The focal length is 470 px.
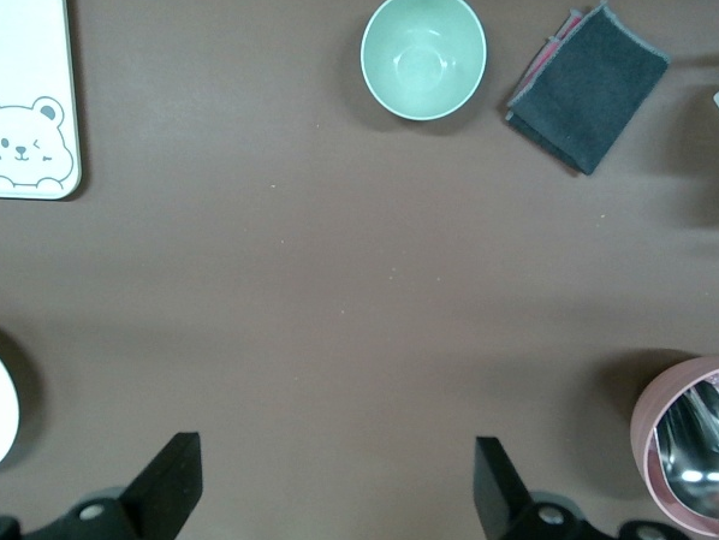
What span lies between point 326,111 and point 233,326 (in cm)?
27.2

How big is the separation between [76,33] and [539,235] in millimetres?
556

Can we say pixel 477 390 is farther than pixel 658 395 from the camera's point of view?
Yes

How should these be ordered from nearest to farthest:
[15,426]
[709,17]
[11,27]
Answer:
[709,17], [11,27], [15,426]

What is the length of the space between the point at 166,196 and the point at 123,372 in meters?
0.23

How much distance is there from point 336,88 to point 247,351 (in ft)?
1.06

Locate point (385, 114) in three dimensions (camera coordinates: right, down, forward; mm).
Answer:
(29, -169, 510)

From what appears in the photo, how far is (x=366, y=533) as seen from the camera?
23.67 inches

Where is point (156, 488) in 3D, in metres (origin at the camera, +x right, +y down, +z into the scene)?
(-0.052, 0.056, 0.119)

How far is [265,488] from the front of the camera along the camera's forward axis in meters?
0.60

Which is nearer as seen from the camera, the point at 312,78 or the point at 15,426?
the point at 312,78

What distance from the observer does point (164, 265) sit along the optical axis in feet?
1.82

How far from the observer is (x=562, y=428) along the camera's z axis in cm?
56.1

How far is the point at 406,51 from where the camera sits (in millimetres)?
488

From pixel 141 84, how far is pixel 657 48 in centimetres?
55.6

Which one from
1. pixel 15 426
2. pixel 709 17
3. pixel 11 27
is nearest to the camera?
pixel 709 17

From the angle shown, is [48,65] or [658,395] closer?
[658,395]

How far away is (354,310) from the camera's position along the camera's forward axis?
0.55 meters

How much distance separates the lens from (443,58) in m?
0.49

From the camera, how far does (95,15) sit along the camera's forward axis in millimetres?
509

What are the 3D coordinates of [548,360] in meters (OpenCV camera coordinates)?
(0.226, 0.108, 0.547)

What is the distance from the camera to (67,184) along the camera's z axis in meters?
0.54

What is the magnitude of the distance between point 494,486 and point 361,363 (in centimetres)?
44.7
